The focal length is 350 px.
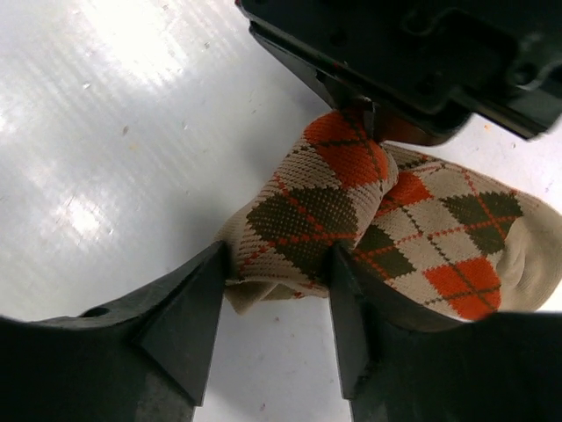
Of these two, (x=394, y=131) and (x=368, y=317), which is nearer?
(x=368, y=317)

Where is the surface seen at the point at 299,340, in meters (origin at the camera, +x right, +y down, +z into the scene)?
(0.006, 0.064, 0.168)

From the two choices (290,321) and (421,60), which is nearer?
(421,60)

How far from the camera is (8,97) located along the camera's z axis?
133mm

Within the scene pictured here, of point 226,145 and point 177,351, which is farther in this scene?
point 226,145

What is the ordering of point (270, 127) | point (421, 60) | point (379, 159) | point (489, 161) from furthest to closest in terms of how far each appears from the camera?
point (489, 161)
point (270, 127)
point (379, 159)
point (421, 60)

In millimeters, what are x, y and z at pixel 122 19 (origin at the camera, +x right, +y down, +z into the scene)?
(-69, -79, 142)

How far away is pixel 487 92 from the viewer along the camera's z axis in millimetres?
64

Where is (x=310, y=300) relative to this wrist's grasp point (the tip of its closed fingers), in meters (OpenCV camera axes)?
(0.016, 0.026, 0.019)

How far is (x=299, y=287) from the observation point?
134 mm

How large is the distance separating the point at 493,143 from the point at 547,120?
0.483 feet

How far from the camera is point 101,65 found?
14.1 cm

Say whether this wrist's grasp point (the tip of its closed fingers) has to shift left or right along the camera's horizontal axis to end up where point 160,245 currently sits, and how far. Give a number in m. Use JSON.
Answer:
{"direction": "left", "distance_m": 0.050}

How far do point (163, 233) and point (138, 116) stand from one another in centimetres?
5.1

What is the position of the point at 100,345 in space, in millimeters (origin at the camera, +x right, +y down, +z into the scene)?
(-28, 21, 52)

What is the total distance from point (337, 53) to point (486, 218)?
141 millimetres

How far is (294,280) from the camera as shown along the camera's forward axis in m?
0.131

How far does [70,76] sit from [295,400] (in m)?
0.177

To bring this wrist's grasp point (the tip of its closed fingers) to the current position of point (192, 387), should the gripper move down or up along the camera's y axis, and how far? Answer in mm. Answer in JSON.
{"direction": "down", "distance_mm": 33}

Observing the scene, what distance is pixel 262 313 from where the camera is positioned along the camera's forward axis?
0.163 m

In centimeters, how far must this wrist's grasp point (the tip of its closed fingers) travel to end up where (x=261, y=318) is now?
3.7

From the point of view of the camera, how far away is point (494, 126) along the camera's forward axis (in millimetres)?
190

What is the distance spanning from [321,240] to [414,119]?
6.3 cm

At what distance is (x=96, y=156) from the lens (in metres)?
0.142

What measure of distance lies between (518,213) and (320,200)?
11.6 cm

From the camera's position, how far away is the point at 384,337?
0.199 feet

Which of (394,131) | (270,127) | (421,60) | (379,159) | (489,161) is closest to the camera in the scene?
(421,60)
